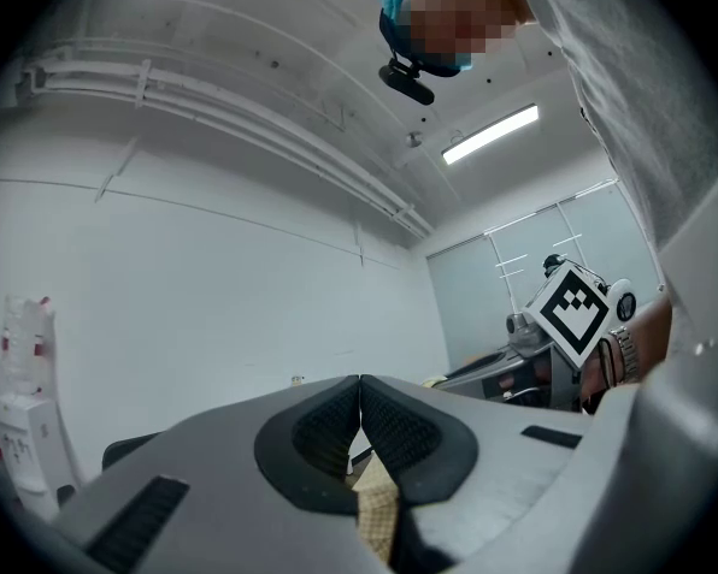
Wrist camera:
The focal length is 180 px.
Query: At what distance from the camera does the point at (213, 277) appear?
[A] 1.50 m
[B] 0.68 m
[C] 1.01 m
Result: C
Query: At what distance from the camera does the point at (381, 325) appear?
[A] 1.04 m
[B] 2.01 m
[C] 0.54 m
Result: B
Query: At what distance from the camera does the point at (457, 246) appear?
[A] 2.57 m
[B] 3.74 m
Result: A
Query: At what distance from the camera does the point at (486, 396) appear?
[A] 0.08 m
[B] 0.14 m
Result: B
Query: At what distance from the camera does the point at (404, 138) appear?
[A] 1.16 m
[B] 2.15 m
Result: B
